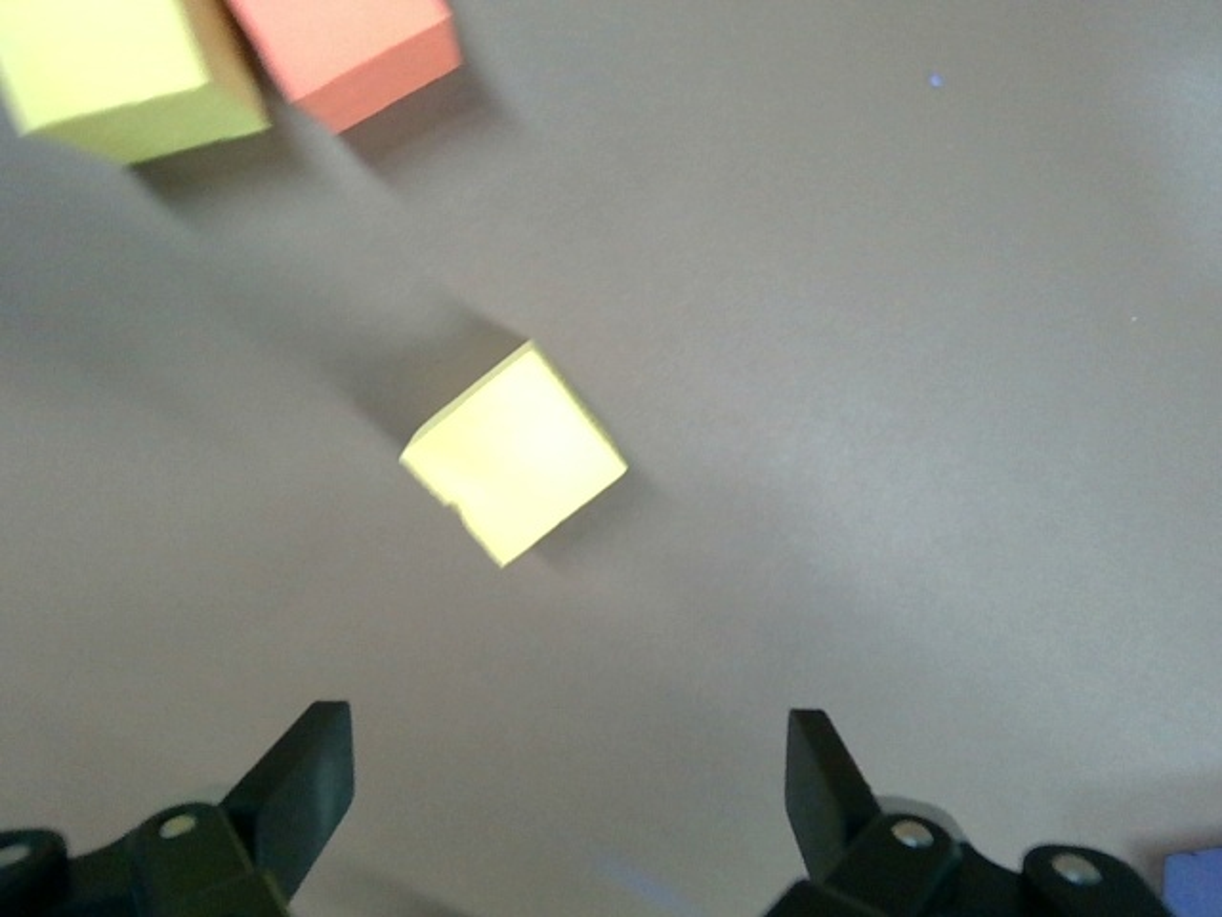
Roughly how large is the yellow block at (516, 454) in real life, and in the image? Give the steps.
Physical size ≈ 6.3 cm
Endpoints: (451, 507), (581, 403)
Size in the image = sqrt((581 - 451)^2 + (507 - 403)^2) = 166 px
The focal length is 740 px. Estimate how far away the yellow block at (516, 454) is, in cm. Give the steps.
Depth = focal length * physical size / size in the image = 740 * 6.3 / 166 = 28.1 cm
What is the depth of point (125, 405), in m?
0.313
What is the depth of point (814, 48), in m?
0.315
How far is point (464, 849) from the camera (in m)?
0.383
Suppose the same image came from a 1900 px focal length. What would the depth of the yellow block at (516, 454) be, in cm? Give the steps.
Depth = focal length * physical size / size in the image = 1900 * 6.3 / 166 = 72.1 cm
